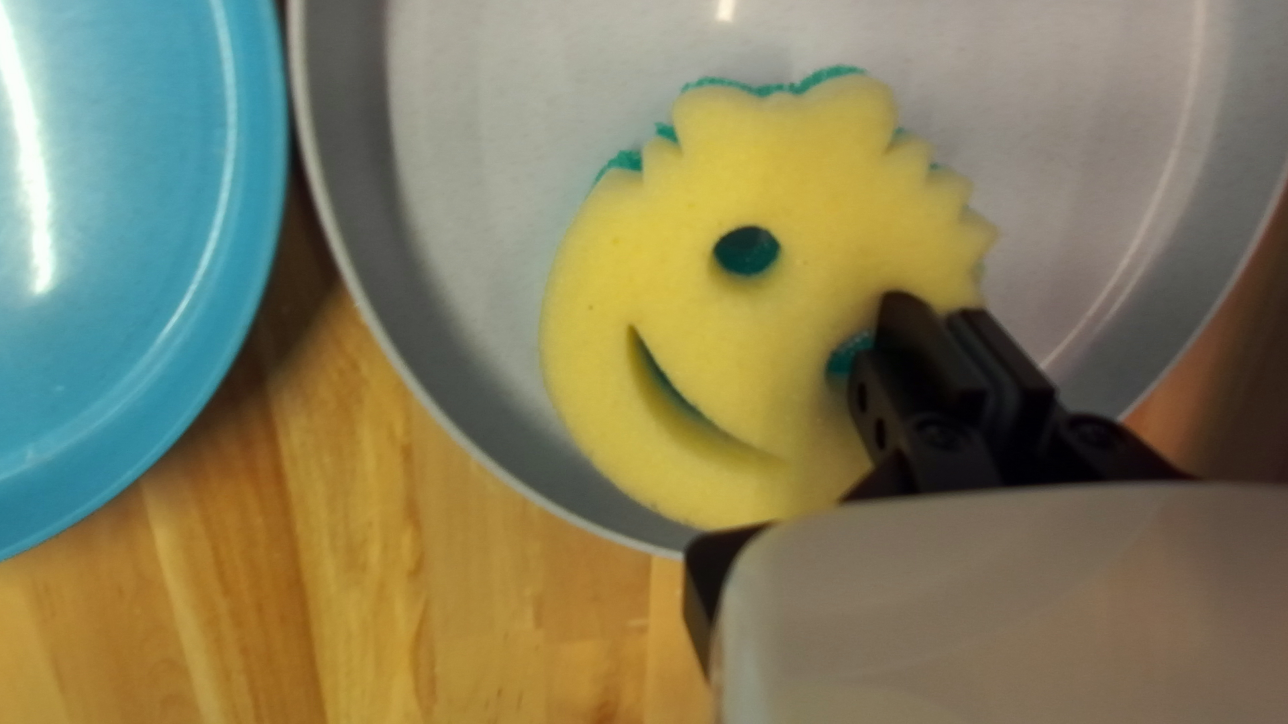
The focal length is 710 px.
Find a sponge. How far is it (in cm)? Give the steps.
Position in the image: (764, 362)
Edges: (622, 490), (890, 91)
Span in pixels = sqrt((890 - 622)**2 + (490 - 91)**2) = 481 px
Actual span ~ 10.2 cm
Depth = focal length * actual span / span in pixels = 710 * 10.2 / 481 = 15.1 cm
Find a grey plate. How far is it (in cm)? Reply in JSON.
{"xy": [469, 201], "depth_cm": 17.6}
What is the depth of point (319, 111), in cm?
14.5
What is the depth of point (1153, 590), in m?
0.067
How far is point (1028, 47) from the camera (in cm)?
18.9
